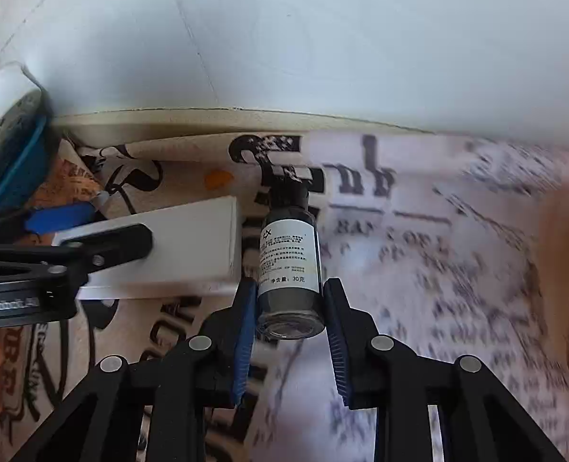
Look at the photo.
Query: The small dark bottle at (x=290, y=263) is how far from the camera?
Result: About 11.0cm.
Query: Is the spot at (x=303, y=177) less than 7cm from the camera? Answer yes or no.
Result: No.
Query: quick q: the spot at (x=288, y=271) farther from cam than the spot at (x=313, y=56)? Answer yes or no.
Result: No.
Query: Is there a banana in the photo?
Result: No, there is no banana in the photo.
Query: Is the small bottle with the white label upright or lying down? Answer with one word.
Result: Lying
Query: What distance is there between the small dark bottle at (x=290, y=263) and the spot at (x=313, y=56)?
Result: approx 11.0cm
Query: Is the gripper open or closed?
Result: The gripper is open, with a gap between its two fingers.
